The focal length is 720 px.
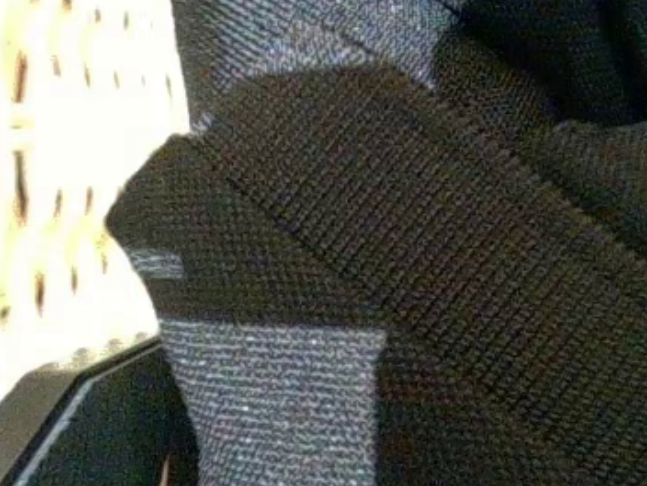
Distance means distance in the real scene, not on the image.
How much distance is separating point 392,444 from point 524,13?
0.060 meters

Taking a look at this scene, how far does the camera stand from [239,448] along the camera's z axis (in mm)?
77

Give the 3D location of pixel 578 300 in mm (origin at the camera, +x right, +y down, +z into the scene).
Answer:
(26, 6, 71)

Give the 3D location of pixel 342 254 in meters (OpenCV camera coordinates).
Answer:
(0.002, 0.001, 0.075)

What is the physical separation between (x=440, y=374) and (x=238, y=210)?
2.8 centimetres

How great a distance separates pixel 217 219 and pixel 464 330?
29mm

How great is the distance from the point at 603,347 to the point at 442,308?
0.017m

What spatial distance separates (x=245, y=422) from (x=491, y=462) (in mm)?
26

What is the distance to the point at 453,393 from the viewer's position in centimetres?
7.0

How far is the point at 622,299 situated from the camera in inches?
2.81

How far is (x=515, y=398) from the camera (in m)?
0.069

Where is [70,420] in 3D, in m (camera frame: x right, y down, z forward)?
(-0.027, 0.019, 0.081)

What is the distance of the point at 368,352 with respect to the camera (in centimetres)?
7.3

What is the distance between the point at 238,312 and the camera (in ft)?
0.256

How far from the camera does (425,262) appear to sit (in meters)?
0.073

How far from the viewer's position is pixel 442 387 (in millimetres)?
71

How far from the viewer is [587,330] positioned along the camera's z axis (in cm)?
7.0
